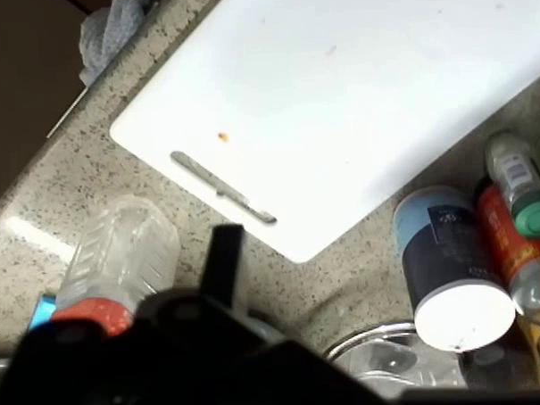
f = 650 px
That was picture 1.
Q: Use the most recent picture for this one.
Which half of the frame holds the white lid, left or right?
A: right
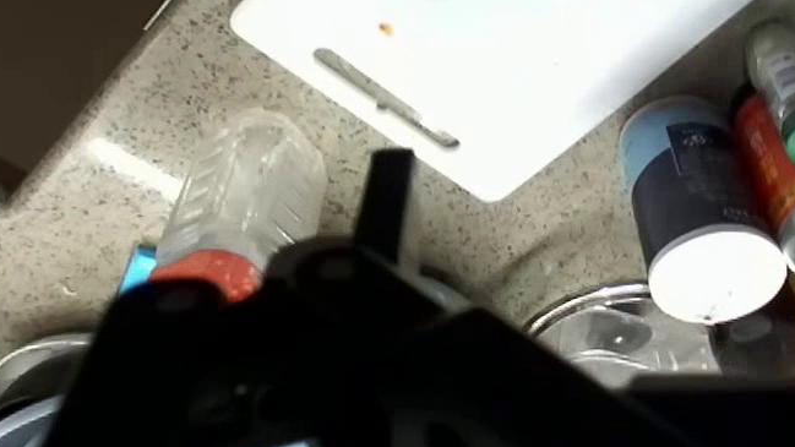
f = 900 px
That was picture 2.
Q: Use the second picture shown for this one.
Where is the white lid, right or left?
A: right
